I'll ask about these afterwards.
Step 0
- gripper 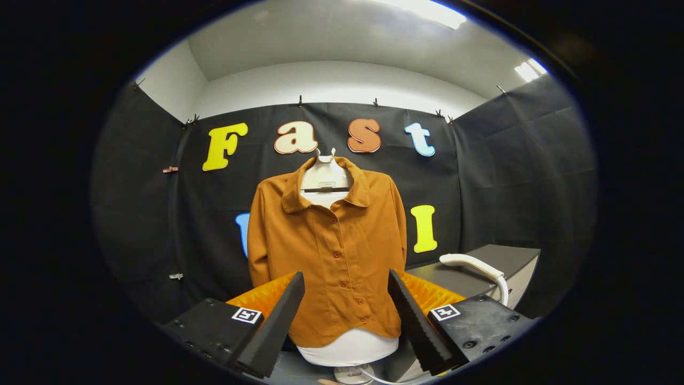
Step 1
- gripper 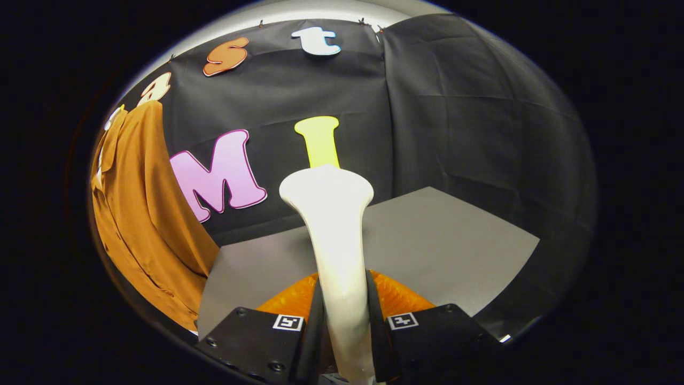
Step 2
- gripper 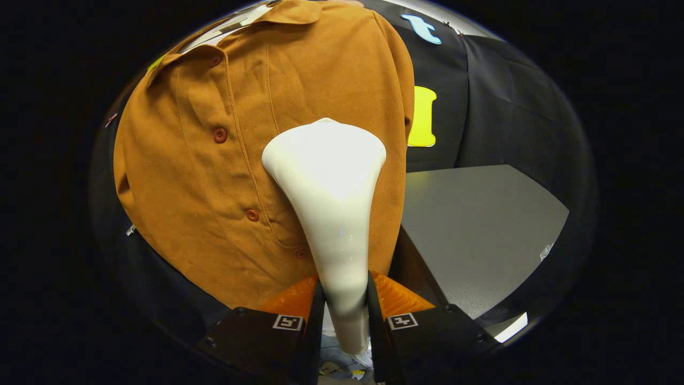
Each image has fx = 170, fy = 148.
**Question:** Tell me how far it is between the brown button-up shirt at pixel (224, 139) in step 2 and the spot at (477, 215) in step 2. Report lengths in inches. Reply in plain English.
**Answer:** Taking depth into account, the brown button-up shirt at pixel (224, 139) in step 2 and the spot at (477, 215) in step 2 are 13.8 inches apart.

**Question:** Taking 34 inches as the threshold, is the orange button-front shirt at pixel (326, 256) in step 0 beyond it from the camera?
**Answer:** Nope.

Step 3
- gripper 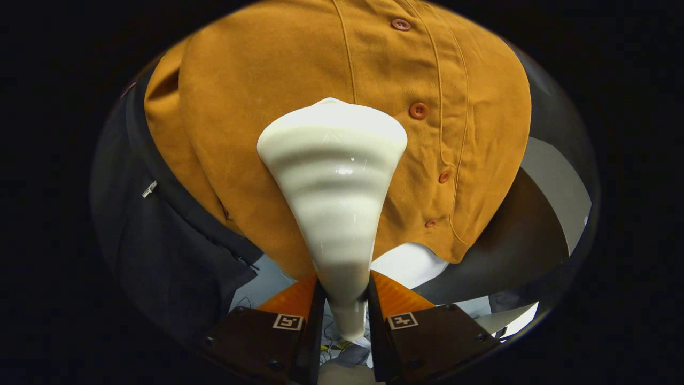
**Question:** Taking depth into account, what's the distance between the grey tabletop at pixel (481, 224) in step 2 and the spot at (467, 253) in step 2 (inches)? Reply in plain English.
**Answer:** Measured point to point, the grey tabletop at pixel (481, 224) in step 2 and the spot at (467, 253) in step 2 are 2.9 inches apart.

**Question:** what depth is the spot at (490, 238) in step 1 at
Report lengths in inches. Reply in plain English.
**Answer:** In camera coordinates, the spot at (490, 238) in step 1 has a depth of 8.2 inches.

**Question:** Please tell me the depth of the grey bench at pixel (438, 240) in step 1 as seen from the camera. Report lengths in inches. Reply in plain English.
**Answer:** The grey bench at pixel (438, 240) in step 1 has a depth from the camera of 9.5 inches.

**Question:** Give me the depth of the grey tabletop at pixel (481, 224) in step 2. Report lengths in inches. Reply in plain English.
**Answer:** The grey tabletop at pixel (481, 224) in step 2 is at a depth of 8.0 inches.

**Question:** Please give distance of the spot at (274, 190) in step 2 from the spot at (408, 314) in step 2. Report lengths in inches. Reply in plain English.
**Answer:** The distance of the spot at (274, 190) in step 2 from the spot at (408, 314) in step 2 is about 6.2 inches.

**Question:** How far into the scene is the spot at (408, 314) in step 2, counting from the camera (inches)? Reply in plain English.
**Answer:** Looking through the camera, the spot at (408, 314) in step 2 is about 2.5 inches away.

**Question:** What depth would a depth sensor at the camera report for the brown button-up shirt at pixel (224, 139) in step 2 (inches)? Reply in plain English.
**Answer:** The distance from the camera to the brown button-up shirt at pixel (224, 139) in step 2 is 4.8 inches.

